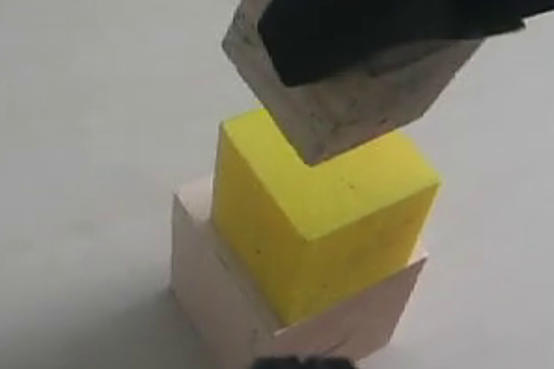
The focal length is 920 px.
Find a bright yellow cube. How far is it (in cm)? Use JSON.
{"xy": [323, 232], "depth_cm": 31.2}
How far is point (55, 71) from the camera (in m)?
0.527
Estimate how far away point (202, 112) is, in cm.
52.2
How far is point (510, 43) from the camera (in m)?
0.591
